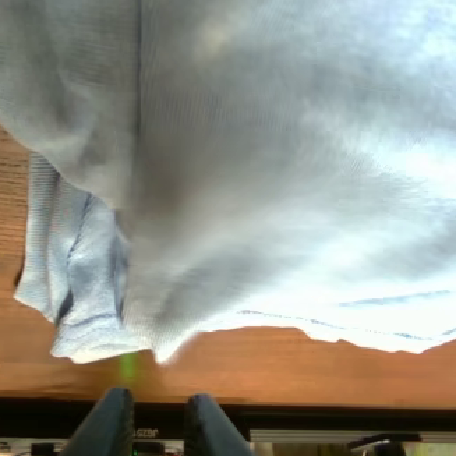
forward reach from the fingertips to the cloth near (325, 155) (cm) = 3.2
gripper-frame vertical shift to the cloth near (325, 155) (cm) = up 4.6
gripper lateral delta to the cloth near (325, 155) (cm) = right 3.8
